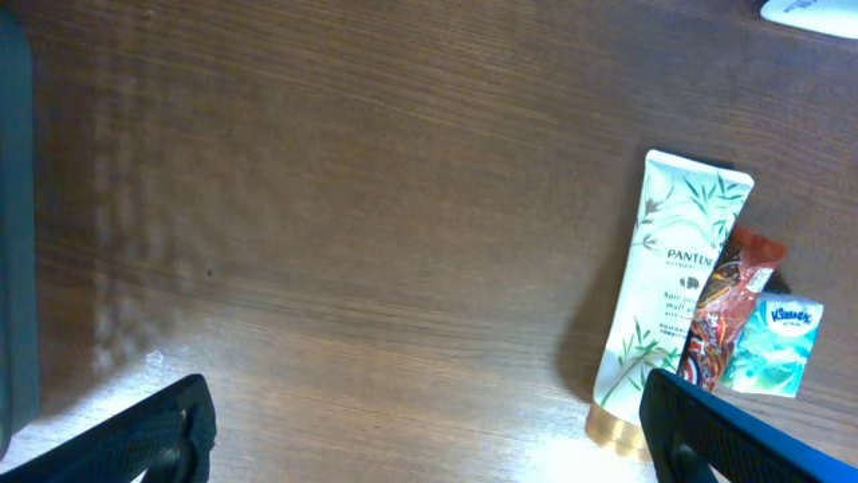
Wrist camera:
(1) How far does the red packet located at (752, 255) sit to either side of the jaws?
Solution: right by 21.9 cm
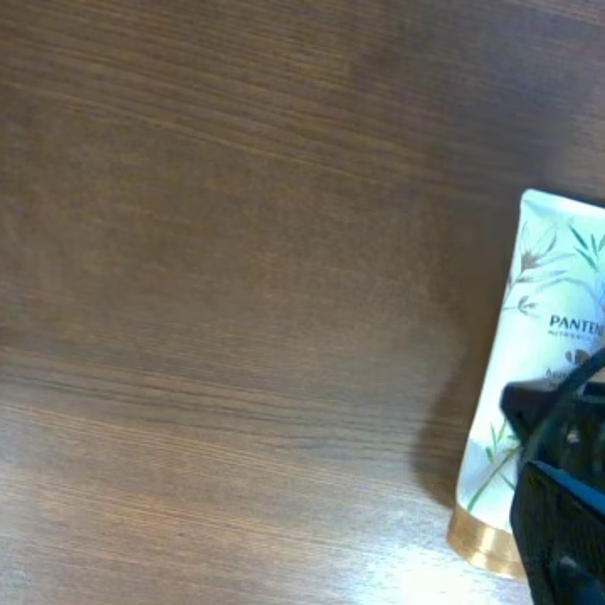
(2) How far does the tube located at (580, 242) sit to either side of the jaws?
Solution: right by 18.1 cm
